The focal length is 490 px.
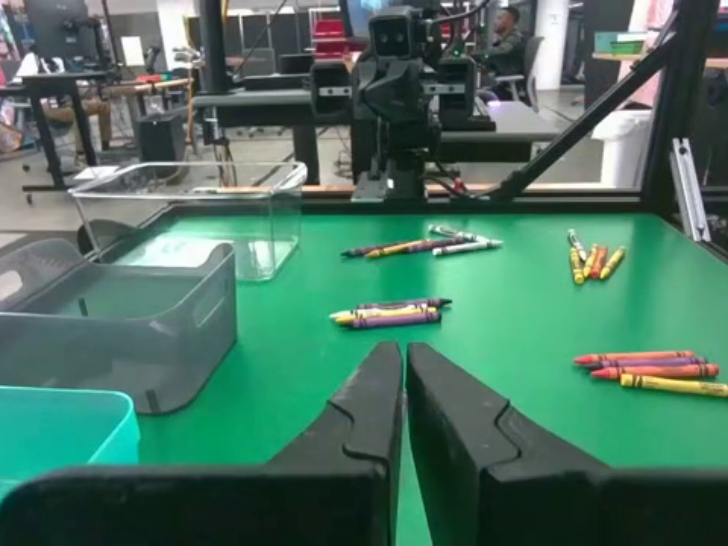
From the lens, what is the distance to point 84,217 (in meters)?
0.557

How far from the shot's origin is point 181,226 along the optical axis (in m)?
0.533

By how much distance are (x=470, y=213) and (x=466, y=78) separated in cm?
24.6

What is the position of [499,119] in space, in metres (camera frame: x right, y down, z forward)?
(0.318, -0.361, 1.155)

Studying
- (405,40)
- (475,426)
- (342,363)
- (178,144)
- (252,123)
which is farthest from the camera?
(178,144)

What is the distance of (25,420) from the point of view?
0.889 feet

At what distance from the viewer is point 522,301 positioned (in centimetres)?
47.8

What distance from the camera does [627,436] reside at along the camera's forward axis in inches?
12.22

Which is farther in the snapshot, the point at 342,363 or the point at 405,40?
the point at 405,40

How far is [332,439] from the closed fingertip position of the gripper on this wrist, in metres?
0.048

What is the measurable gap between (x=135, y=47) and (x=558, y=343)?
5.141 metres

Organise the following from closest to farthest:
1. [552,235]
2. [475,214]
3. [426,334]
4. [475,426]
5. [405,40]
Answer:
1. [475,426]
2. [426,334]
3. [405,40]
4. [552,235]
5. [475,214]

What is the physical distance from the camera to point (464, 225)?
2.243 feet

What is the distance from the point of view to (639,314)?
44.6cm

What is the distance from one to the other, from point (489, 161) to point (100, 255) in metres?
0.768

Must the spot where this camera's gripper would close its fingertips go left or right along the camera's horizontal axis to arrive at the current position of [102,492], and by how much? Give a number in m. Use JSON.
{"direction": "left", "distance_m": 0.028}

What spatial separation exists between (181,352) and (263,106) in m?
0.853

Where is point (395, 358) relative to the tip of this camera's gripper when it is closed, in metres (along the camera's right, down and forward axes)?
(-0.003, -0.004, -0.015)

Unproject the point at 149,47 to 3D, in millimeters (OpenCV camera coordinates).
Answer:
(-2014, -2114, 4573)

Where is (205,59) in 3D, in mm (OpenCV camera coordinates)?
(-353, -475, 1089)

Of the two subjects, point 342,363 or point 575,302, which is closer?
point 342,363

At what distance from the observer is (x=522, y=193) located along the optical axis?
0.749m

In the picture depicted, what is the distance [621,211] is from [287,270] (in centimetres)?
49.3

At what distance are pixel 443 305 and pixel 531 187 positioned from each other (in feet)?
1.296

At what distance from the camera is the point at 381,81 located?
1.678 feet

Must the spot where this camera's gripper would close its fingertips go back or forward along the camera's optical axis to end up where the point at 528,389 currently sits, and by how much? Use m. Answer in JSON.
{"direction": "forward", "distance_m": 0.247}

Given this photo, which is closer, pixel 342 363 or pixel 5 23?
pixel 342 363
